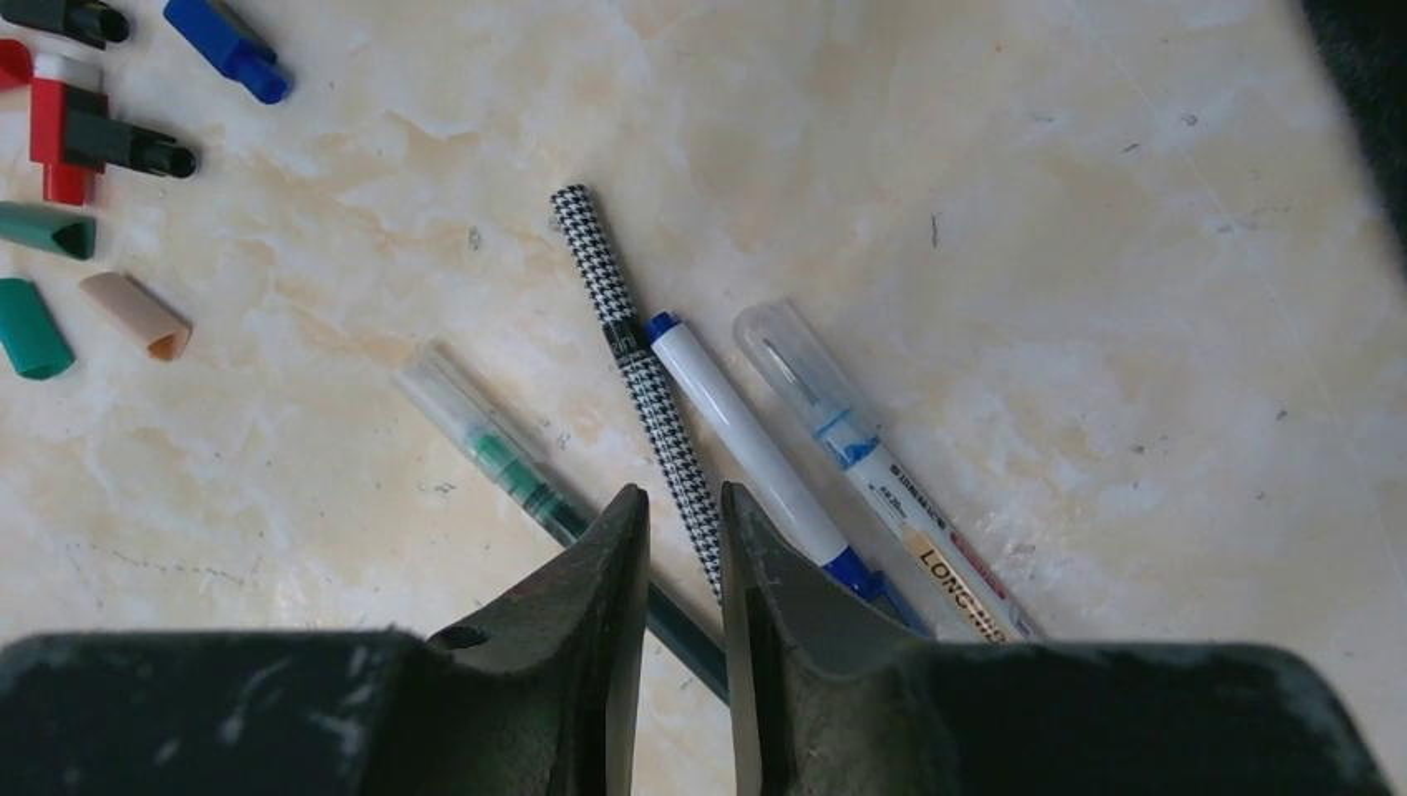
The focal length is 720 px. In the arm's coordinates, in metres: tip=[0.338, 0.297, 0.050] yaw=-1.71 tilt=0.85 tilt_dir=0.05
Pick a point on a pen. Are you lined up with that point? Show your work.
Pen: at (788, 357)
Spot straight below the gripper: (710, 481)
Error right in the image ≈ 0.019 m
Error up in the image ≈ 0.031 m
Image right, in the arm's axes = (cos(yaw), sin(yaw)) = (cos(-1.71), sin(-1.71)) = (-0.139, -0.990)
Image up, in the arm's axes = (-sin(yaw), cos(yaw)) = (0.990, -0.139)
Move = error right × image right + error up × image up = 0.019 × (-0.139, -0.990) + 0.031 × (0.990, -0.139) = (0.028, -0.023) m
New position = tip + move = (0.338, 0.297) + (0.028, -0.023) = (0.366, 0.274) m
Distance to move = √(0.028² + (-0.023)²) = 0.036 m
Lined up (within 0.02 m)? 0.036 ≥ 0.02, so no
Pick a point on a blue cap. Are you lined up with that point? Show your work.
Blue cap: at (661, 322)
Spot straight below the gripper: (710, 481)
Error right in the image ≈ -0.013 m
Error up in the image ≈ 0.040 m
Image right, in the arm's axes = (cos(yaw), sin(yaw)) = (cos(-1.71), sin(-1.71)) = (-0.139, -0.990)
Image up, in the arm's axes = (-sin(yaw), cos(yaw)) = (0.990, -0.139)
Move = error right × image right + error up × image up = -0.013 × (-0.139, -0.990) + 0.040 × (0.990, -0.139) = (0.041, 0.007) m
New position = tip + move = (0.338, 0.297) + (0.041, 0.007) = (0.379, 0.304) m
Distance to move = √(0.041² + 0.007²) = 0.042 m
Lined up (within 0.02 m)? 0.042 ≥ 0.02, so no
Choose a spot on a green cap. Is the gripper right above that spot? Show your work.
Green cap: at (37, 349)
Spot straight below the gripper: (710, 481)
Error right in the image ≈ -0.208 m
Error up in the image ≈ 0.035 m
Image right, in the arm's axes = (cos(yaw), sin(yaw)) = (cos(-1.71), sin(-1.71)) = (-0.139, -0.990)
Image up, in the arm's axes = (-sin(yaw), cos(yaw)) = (0.990, -0.139)
Move = error right × image right + error up × image up = -0.208 × (-0.139, -0.990) + 0.035 × (0.990, -0.139) = (0.064, 0.201) m
New position = tip + move = (0.338, 0.297) + (0.064, 0.201) = (0.402, 0.498) m
Distance to move = √(0.064² + 0.201²) = 0.211 m
Lined up (within 0.02 m)? 0.211 ≥ 0.02, so no
